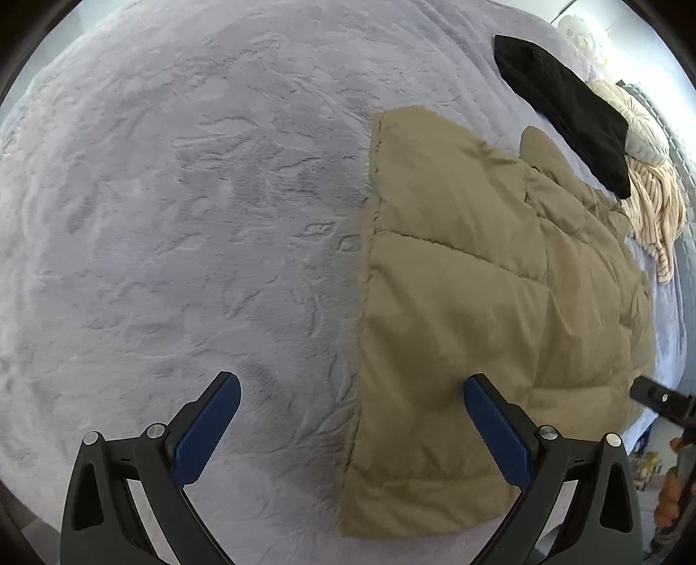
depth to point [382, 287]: 5.3 in
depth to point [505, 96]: 13.4 in
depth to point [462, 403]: 5.3 in
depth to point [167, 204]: 6.1 in
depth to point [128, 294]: 5.5 in
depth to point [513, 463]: 2.5 in
